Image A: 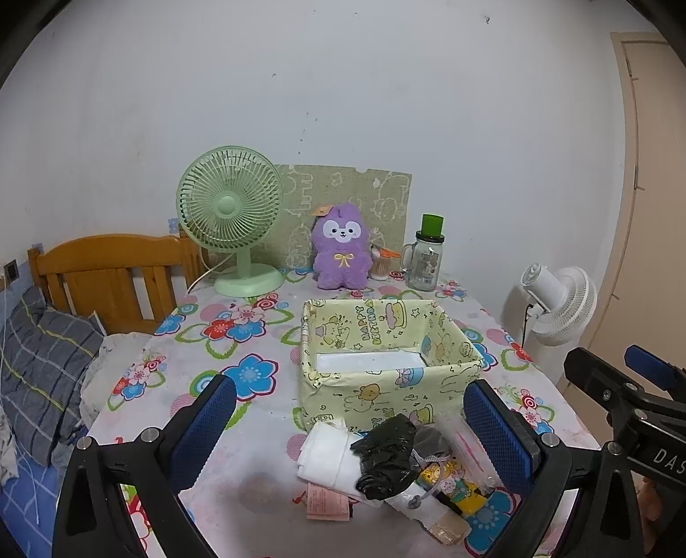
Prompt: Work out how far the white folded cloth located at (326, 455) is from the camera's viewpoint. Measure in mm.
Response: approximately 213 mm

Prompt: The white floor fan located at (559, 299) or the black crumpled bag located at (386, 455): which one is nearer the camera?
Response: the black crumpled bag

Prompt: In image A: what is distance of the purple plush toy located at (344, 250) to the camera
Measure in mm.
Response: approximately 635 mm

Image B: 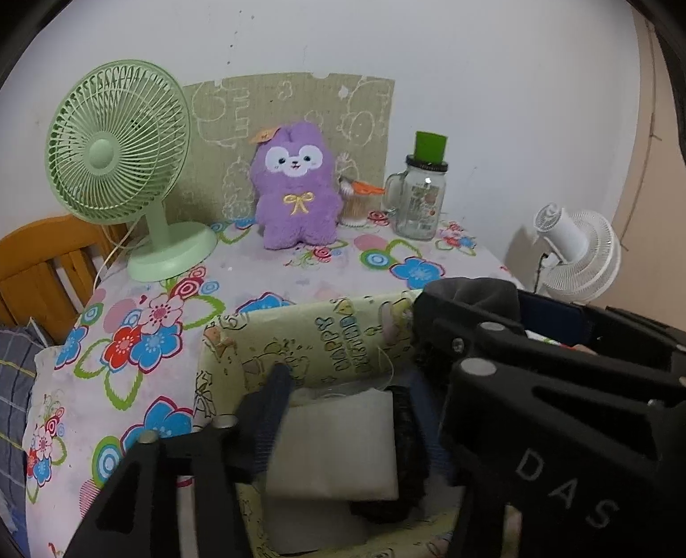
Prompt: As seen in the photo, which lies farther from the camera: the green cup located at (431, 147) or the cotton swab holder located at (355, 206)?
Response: the cotton swab holder

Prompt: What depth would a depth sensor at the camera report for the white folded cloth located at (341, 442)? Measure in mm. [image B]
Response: approximately 130 mm

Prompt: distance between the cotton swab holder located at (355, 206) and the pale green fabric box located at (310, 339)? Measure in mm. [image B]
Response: approximately 343 mm

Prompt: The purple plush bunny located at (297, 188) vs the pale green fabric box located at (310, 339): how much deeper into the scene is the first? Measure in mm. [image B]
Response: approximately 214 mm

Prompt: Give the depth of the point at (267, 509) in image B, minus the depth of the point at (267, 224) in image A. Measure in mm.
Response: -397 mm

